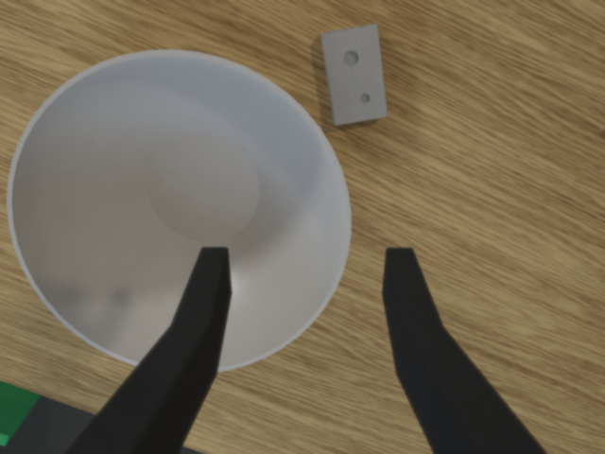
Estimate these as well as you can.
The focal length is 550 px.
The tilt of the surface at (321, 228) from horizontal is 59°.
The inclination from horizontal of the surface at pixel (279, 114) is 57°.
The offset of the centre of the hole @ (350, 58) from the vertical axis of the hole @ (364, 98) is 30 millimetres.
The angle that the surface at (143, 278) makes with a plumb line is 41°.
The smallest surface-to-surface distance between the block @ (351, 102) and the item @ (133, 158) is 35 millimetres.
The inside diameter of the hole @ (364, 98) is 7 millimetres.
